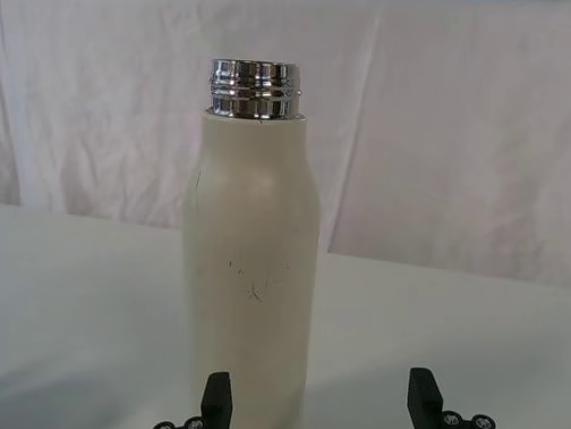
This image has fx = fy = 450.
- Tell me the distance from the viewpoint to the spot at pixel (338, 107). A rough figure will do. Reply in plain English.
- The spot at pixel (338, 107) is at a depth of 22 inches.
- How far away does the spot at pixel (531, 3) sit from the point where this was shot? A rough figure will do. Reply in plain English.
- The range from the camera to the spot at pixel (531, 3) is 19 inches.
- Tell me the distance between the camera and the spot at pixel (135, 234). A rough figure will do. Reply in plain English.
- Seen from the camera, the spot at pixel (135, 234) lies at a depth of 24 inches.
